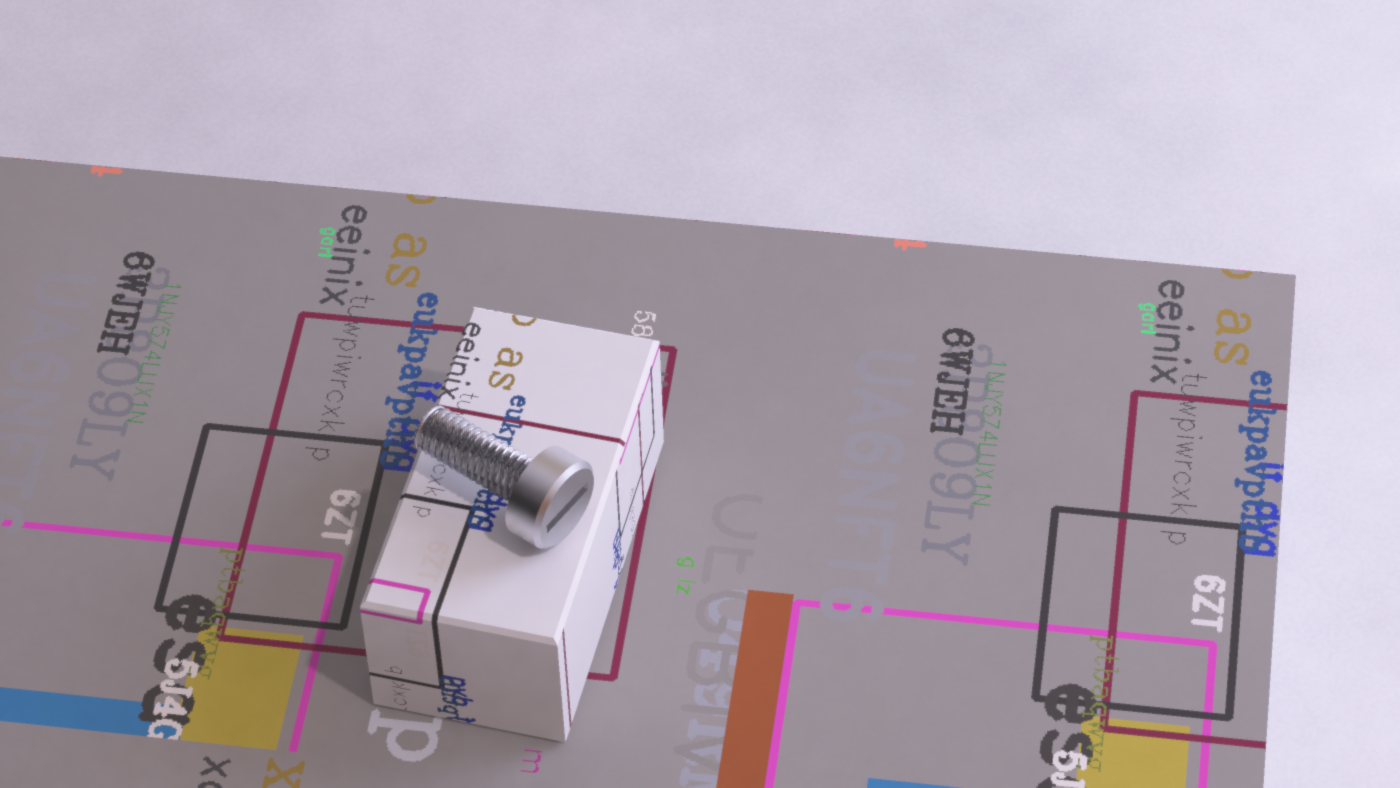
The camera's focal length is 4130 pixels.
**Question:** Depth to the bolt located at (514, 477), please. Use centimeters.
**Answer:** 63.6 cm

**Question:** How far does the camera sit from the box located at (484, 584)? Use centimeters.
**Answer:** 63.6 cm

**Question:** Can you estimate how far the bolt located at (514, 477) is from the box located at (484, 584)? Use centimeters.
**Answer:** 1.7 cm

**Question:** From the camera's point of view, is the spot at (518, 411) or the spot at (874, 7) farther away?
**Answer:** The spot at (874, 7)

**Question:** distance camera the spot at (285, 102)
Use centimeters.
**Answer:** 78.1 cm

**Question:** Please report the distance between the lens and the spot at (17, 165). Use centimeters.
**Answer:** 73.0 cm

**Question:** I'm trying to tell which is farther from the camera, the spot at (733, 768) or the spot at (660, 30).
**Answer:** The spot at (660, 30)

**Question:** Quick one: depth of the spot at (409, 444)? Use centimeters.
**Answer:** 68.9 cm

